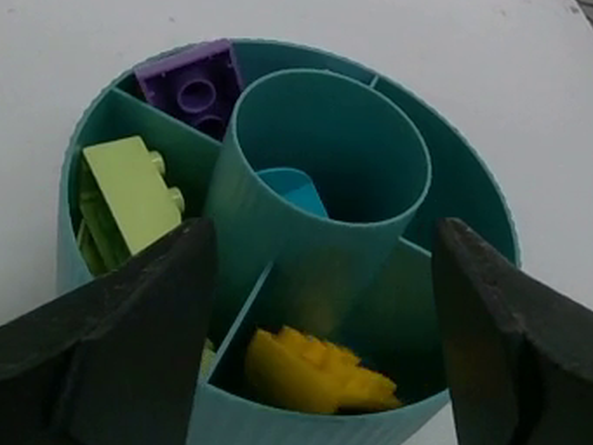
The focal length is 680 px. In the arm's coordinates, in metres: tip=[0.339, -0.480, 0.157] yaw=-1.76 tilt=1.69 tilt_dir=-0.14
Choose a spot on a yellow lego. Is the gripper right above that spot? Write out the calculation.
Yellow lego: at (308, 374)
Where the gripper would land: (245, 368)
Error right in the picture ≈ 0.014 m
Error up in the picture ≈ -0.006 m
Picture right, in the arm's axes = (cos(yaw), sin(yaw)) = (cos(-1.76), sin(-1.76)) = (-0.188, -0.982)
Picture up, in the arm's axes = (-sin(yaw), cos(yaw)) = (0.982, -0.188)
Move = error right × picture right + error up × picture up = 0.014 × (-0.188, -0.982) + (-0.006) × (0.982, -0.188) = (-0.009, -0.013) m
Goal = tip + move = (0.339, -0.480) + (-0.009, -0.013) = (0.330, -0.493) m
Length of the move = √((-0.009)² + (-0.013)²) = 0.016 m
Lined up (within 0.02 m)? 0.016 < 0.02, so yes
